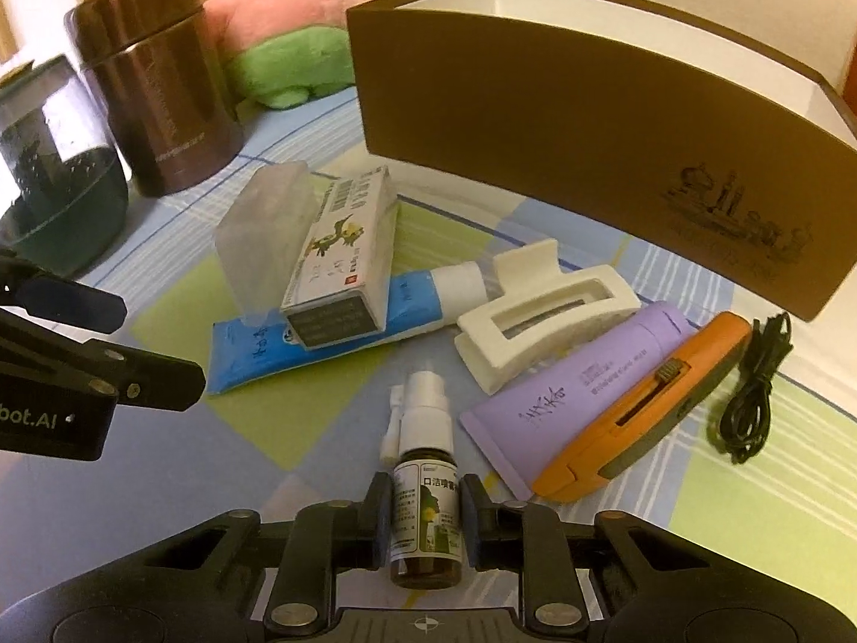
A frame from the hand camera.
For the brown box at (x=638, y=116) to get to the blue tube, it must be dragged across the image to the left.
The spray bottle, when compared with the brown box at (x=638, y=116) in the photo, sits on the left.
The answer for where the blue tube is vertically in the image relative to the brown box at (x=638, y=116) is down.
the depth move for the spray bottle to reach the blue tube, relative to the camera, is farther
